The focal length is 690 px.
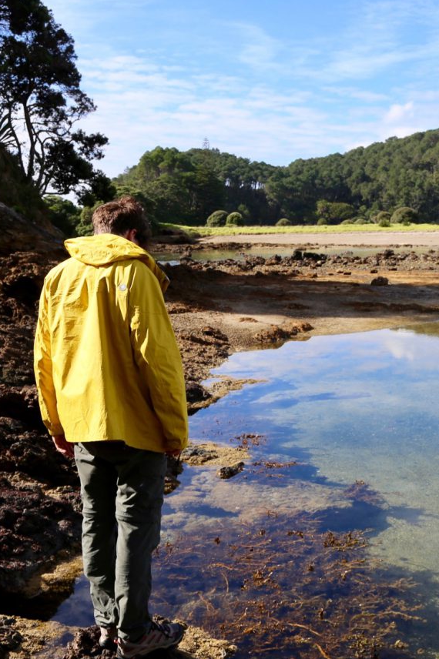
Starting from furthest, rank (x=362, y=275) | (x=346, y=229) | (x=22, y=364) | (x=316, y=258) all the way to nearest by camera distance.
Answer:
1. (x=346, y=229)
2. (x=316, y=258)
3. (x=362, y=275)
4. (x=22, y=364)

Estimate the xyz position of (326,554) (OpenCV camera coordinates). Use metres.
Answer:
(0.64, 1.36, 4.14)

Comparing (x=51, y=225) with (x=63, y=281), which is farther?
(x=51, y=225)

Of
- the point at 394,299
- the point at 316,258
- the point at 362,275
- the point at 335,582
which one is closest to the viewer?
the point at 335,582

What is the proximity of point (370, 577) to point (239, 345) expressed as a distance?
8.05 m

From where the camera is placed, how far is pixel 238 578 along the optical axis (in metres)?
3.89

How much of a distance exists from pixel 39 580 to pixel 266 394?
15.1 feet

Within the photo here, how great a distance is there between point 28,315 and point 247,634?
6.67 meters

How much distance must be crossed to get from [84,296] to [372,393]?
18.8ft

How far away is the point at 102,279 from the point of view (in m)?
2.87

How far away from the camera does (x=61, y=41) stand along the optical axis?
32.0 meters

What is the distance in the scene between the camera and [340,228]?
63.3 meters

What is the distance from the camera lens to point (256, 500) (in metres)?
5.04

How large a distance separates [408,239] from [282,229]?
20671 mm

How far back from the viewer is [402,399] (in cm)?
770

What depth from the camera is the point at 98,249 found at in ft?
9.52

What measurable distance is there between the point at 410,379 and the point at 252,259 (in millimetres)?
23475

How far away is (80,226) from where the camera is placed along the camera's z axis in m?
41.2

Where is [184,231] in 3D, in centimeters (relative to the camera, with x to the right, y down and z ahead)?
(-311, -874, 6210)

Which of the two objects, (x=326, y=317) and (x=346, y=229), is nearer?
(x=326, y=317)

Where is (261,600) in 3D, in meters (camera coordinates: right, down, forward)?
(0.22, 1.44, 3.65)

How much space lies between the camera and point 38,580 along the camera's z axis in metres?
3.90

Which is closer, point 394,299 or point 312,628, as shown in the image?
point 312,628
